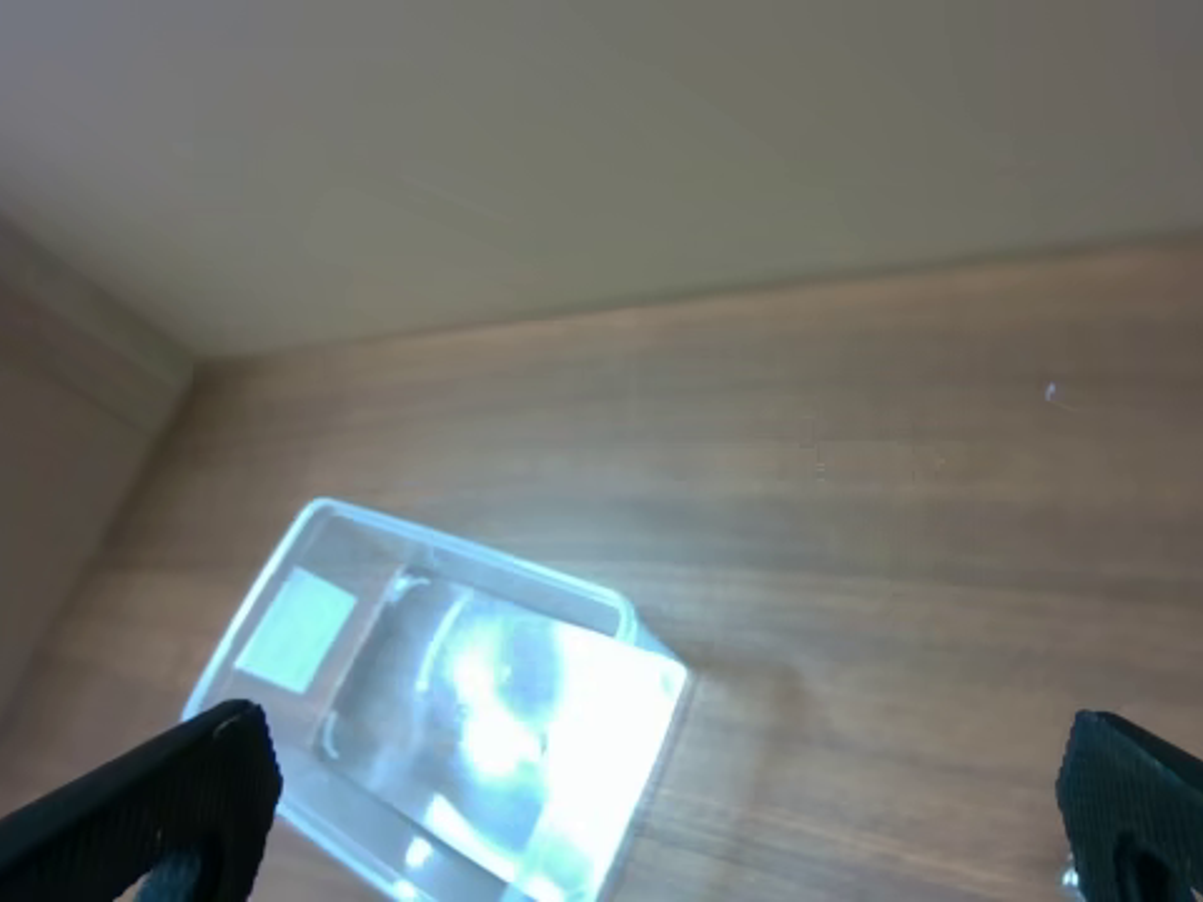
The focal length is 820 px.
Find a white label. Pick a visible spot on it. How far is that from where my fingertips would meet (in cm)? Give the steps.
Where the fingertips would meet: at (665, 746), depth: about 9.5 cm
White label: at (281, 655), depth: about 59.5 cm
Ahead = object depth - fingertip depth = 59.5 - 9.5 = 50.0 cm
Right of the fingertips: about -28.3 cm
Down from the fingertips: about 11.8 cm
Distance = sqrt(ahead^2 + right^2 + down^2) = sqrt(50.0^2 + (-28.3)^2 + 11.8^2) = 58.7 cm
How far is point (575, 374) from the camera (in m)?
0.679
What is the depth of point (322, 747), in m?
0.604
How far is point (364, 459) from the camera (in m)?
0.753
